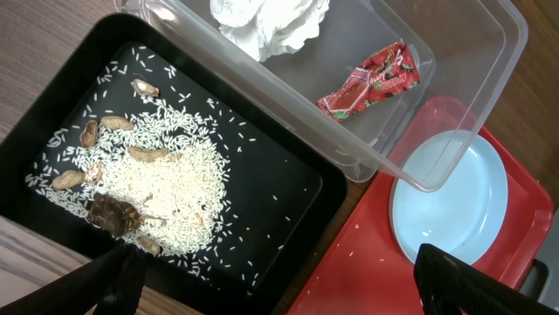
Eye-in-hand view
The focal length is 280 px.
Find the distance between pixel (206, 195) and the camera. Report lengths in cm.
29.1 cm
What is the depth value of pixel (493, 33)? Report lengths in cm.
27.1 cm
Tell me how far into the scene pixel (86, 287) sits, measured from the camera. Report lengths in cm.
6.9 cm
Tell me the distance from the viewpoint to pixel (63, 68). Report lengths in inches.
8.5 in
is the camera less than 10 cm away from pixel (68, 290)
Yes
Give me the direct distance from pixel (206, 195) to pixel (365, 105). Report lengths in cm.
19.5 cm
